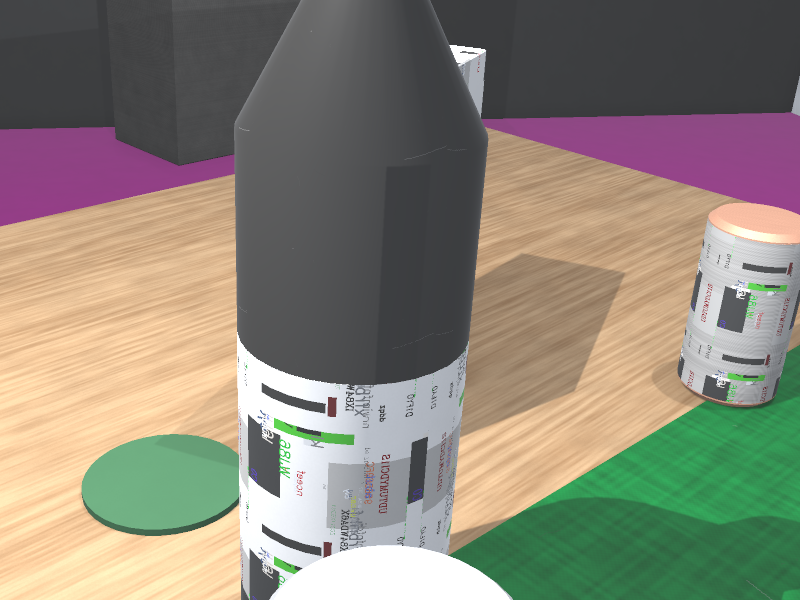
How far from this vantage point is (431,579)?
254 millimetres

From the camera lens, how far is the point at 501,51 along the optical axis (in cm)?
373.1

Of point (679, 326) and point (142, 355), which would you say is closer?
point (142, 355)

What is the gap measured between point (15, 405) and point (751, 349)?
0.462 meters

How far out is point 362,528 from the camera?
1.171ft

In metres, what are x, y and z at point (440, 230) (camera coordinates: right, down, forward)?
(0.013, -0.023, 0.318)

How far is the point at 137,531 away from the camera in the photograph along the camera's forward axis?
492 millimetres

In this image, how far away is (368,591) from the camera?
24.9 centimetres

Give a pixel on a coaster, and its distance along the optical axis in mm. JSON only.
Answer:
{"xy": [162, 485], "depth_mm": 525}

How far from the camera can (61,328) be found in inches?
27.21

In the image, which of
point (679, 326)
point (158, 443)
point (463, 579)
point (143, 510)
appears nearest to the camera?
point (463, 579)

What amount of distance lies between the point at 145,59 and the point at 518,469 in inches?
108.06

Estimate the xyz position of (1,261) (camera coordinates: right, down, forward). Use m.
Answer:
(-0.324, -0.031, 0.791)

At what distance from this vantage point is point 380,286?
31.6 cm

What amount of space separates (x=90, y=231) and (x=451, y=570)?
2.235 ft

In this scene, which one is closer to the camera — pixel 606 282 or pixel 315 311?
pixel 315 311

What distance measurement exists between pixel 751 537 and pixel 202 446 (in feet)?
1.007

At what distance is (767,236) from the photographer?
591 millimetres
